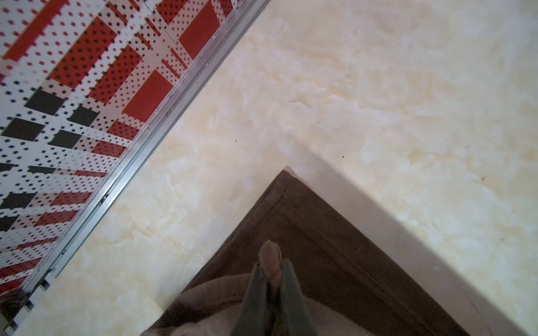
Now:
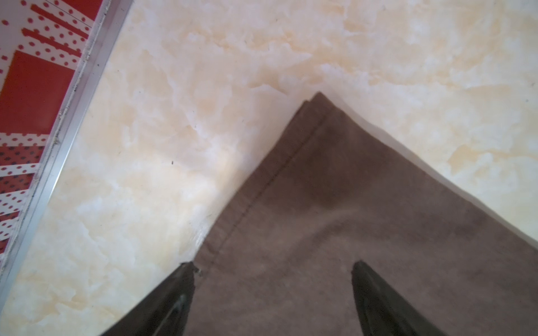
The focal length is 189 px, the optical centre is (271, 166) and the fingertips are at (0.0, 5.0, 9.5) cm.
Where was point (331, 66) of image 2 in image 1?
[337, 96]
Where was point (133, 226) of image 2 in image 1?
[202, 179]
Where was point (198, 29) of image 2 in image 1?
[264, 69]
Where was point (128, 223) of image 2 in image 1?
[199, 176]
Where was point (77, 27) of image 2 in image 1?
[184, 62]
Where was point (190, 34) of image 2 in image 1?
[259, 71]
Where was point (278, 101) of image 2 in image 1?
[305, 111]
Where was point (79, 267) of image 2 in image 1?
[157, 204]
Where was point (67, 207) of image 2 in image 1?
[161, 162]
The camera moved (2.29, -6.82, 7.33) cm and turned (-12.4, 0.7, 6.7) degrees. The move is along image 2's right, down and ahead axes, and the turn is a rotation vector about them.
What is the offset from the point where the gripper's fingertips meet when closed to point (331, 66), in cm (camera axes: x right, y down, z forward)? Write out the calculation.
Same point in image 1: (337, 96)
Lens distortion: small
With the camera's turn undone = (337, 96) rotated by (12.4, -0.7, -6.7) degrees = (330, 37)
Shift in y = 37 − 66 = -29 px
Pixels from centre = 37 − 166 = -129 px
Depth = (focal length × move down − pixels from centre × move ahead) / shift = (189 × (-6.82) − (-129) × 7.33) / (-29) = (-1288.98 − (-945.57)) / (-29) = -343.41 / (-29) = 11.8 cm
Right of the camera ≈ 3.8 cm
Down from the camera ≈ -5.9 cm
Offset = (right, down, depth) − fingertips = (3.8, -5.9, 11.8) − (0.0, 5.0, 9.5) = (3.8, -10.9, 2.3) cm
Between the fingers? no
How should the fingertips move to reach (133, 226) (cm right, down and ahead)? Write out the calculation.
Same point in image 1: (202, 179)
Lens distortion: small
With the camera's turn undone = (202, 179) rotated by (12.4, -0.7, -6.7) degrees = (199, 146)
Shift in y = 146 − 226 = -80 px
Pixels from centre = 146 − 166 = -20 px
Depth = (focal length × move down − pixels from centre × move ahead) / shift = (189 × (-6.82) − (-20) × 7.33) / (-80) = (-1288.98 − (-146.6)) / (-80) = -1142.38 / (-80) = 14.3 cm
Right of the camera ≈ -10.5 cm
Down from the camera ≈ 4.3 cm
Offset = (right, down, depth) − fingertips = (-10.5, 4.3, 14.3) − (0.0, 5.0, 9.5) = (-10.5, -0.7, 4.8) cm
Between the fingers? no
